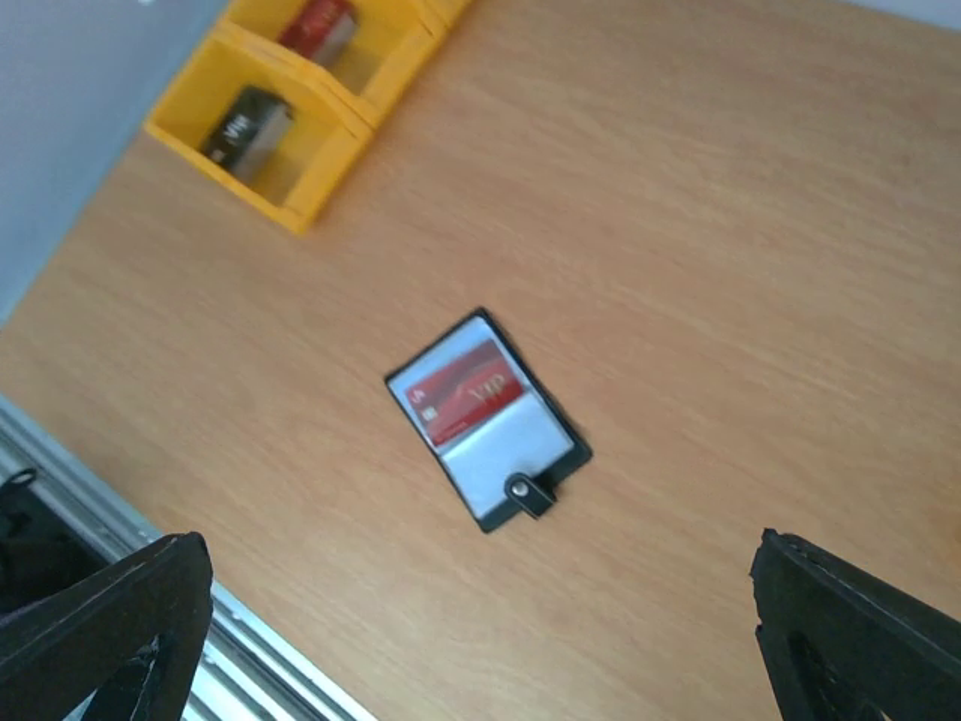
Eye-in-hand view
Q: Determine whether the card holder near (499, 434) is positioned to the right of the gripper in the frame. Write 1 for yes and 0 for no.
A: 1
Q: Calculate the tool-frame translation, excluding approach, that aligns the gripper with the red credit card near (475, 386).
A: Left 5 mm; down 158 mm
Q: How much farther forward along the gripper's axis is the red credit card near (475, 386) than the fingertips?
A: 348 mm
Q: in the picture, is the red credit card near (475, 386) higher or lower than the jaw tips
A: Higher
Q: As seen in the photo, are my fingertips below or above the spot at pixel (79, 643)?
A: Above
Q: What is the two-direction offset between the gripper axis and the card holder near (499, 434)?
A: Right 14 mm; down 187 mm
